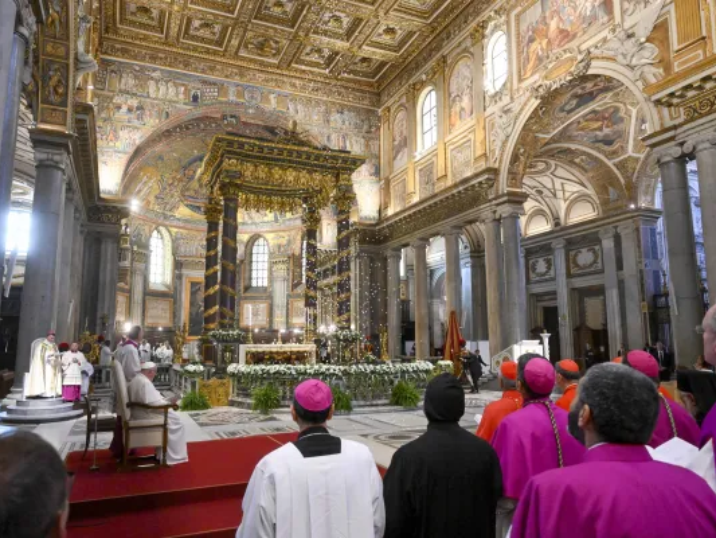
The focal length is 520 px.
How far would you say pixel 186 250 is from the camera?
2697cm

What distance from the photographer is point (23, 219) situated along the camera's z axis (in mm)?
23372

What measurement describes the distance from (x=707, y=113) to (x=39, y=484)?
12358mm

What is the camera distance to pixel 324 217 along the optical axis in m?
28.0

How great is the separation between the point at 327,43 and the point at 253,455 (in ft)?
58.3

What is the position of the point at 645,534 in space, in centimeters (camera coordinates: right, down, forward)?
(71, 65, 129)

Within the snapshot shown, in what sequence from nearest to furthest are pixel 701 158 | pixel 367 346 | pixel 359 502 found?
pixel 359 502, pixel 701 158, pixel 367 346

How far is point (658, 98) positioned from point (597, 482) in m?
11.8

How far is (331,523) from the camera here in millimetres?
2320

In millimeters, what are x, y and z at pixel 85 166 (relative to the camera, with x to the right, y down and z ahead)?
(-8117, -3060, 15583)

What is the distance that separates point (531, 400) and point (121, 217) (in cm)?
1966

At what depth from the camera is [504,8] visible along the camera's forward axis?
1636cm

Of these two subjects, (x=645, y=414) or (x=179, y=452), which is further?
(x=179, y=452)

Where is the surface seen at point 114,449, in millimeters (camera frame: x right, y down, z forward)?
(-2997, 2227, 6453)

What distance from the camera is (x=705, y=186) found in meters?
10.2

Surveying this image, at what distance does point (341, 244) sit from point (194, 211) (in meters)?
12.9

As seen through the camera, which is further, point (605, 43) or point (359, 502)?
point (605, 43)

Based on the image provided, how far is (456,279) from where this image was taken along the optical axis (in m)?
18.7

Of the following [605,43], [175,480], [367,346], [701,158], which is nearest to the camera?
[175,480]

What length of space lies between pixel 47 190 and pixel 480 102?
12909 mm

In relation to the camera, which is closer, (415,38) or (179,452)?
(179,452)

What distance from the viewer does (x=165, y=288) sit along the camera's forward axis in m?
26.7

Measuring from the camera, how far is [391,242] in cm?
2269
